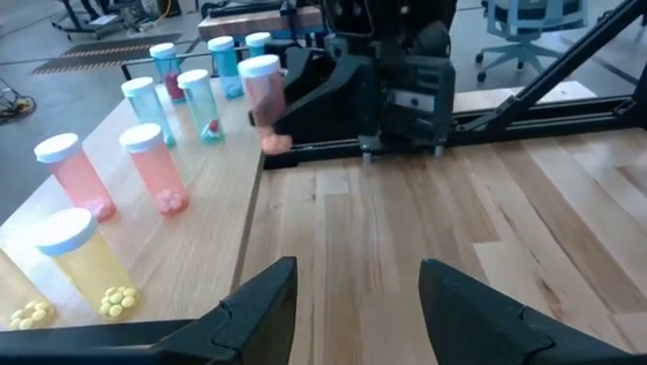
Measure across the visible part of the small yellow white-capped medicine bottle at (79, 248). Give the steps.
True size ≈ 6.4 cm
Endpoints: (50, 216), (134, 307)
Size in pixels = √((134 − 50)² + (307 − 216)²) = 124 px
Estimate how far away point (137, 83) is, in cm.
31.8
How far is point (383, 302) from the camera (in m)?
0.37
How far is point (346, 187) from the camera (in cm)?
51.7
